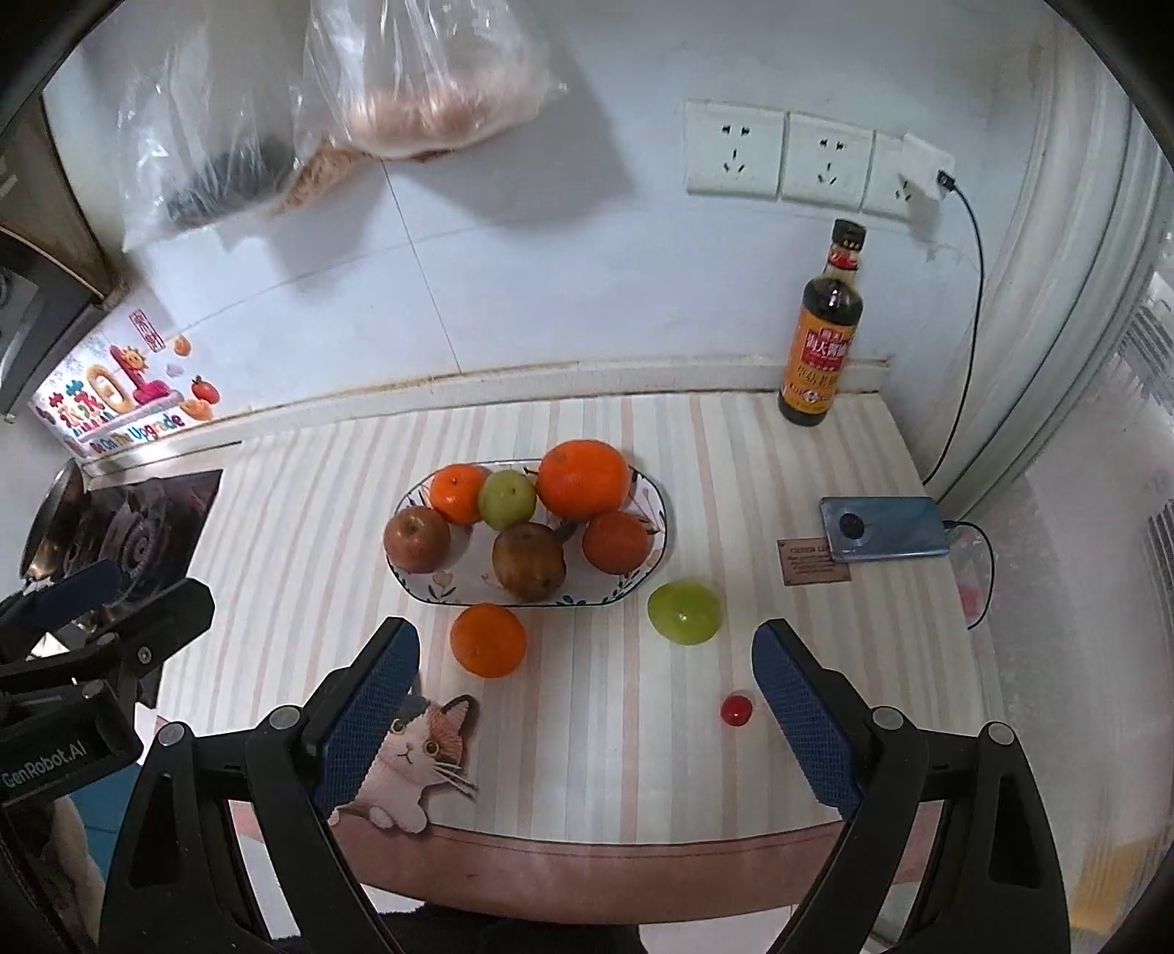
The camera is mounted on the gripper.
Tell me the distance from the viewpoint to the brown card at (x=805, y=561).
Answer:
406 mm.
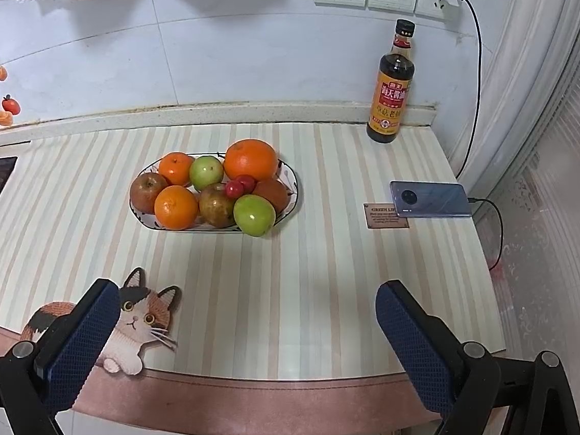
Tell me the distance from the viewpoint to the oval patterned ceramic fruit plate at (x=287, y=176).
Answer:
522 mm.
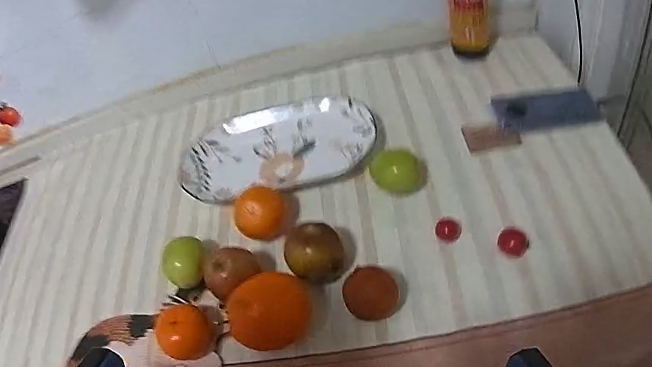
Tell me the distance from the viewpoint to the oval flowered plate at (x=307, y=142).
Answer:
629 mm.
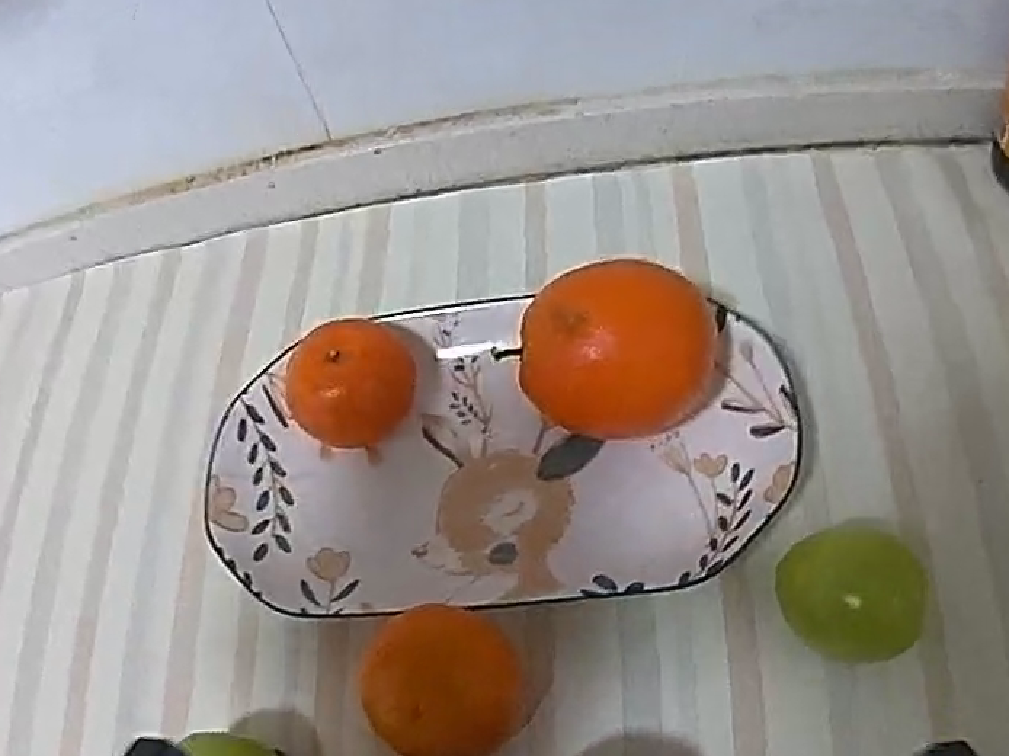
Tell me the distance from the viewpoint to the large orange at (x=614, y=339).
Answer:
360 mm.
